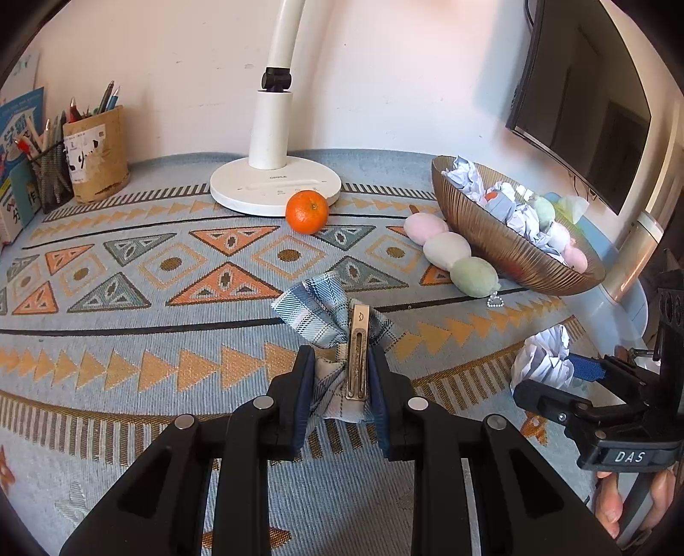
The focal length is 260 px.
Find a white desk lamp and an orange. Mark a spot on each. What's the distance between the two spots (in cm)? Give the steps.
White desk lamp: pixel (257, 184), depth ≈ 26.3 cm
Orange: pixel (307, 207), depth ≈ 21.7 cm
Gap in the image plane ≈ 7.6 cm
Depth gap = 26.3 - 21.7 = 4.6 cm
Total distance = √(gap in the image plane² + depth gap²) = √(7.6² + 4.6²) = 8.9 cm
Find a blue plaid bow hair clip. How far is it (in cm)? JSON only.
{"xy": [316, 307], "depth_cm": 13.3}
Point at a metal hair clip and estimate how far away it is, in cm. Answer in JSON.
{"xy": [357, 352], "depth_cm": 11.9}
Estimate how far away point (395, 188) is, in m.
0.36
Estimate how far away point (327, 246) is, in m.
0.23
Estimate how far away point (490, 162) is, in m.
0.46
